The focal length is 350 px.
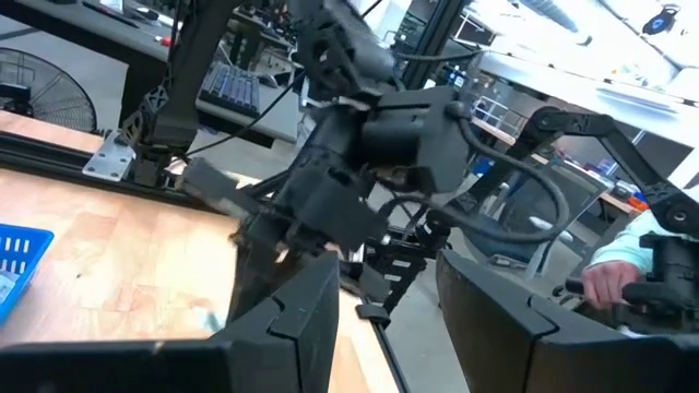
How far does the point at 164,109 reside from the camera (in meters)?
0.51

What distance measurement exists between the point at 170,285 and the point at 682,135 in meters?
5.96

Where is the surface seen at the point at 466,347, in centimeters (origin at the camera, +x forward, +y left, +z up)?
(8.4, -2.7, -3.5)

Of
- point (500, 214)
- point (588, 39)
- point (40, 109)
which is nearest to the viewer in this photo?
point (40, 109)

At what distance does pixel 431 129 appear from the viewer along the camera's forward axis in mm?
244

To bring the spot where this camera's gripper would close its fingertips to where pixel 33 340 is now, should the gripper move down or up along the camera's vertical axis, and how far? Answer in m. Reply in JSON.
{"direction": "down", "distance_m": 0.110}

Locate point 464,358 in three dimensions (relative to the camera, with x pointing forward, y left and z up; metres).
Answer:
(0.085, -0.027, -0.038)

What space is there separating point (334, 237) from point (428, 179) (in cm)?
8.0

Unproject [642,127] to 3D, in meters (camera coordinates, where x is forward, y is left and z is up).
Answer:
(4.684, -3.895, 0.984)

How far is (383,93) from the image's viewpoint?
28.3cm

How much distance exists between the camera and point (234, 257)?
541 millimetres

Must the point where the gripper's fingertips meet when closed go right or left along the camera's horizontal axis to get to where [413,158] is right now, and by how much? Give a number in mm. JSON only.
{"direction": "right", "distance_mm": 32}

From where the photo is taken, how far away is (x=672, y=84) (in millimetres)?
4788

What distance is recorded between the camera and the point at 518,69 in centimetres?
498.8

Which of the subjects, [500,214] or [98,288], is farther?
[500,214]

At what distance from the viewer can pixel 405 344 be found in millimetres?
1898

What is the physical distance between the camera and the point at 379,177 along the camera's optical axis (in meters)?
0.28

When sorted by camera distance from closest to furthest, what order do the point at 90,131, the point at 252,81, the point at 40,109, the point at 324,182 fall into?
the point at 324,182
the point at 252,81
the point at 40,109
the point at 90,131

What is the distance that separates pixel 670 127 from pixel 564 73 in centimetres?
145.2

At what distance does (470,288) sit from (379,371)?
1.456 ft

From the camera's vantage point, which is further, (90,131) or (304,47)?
(90,131)

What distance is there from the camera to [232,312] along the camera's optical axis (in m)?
0.26

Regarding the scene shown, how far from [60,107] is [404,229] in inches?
63.99

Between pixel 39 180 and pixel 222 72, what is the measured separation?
0.74 metres

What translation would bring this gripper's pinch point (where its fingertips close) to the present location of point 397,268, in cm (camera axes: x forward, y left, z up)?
(70.0, -9.2, -13.5)

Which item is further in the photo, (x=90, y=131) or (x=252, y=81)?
(x=90, y=131)

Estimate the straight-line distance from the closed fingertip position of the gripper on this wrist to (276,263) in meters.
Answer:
0.16
